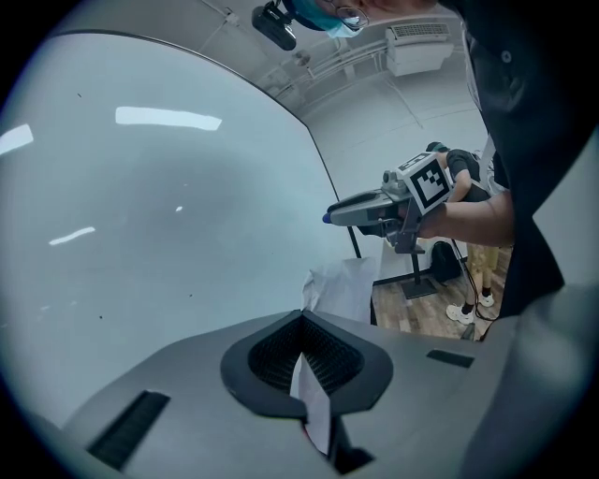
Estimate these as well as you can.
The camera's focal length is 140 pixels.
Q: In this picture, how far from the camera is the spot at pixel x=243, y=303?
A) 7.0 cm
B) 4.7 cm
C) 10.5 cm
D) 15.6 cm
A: D)
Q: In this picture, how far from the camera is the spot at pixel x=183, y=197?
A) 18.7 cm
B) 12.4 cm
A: B)
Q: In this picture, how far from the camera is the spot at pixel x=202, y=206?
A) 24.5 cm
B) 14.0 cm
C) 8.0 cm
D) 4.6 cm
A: B)
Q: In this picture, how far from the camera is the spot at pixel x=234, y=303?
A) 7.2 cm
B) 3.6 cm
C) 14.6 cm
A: C)
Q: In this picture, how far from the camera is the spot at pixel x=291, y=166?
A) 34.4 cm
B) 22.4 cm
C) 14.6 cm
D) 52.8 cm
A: A)
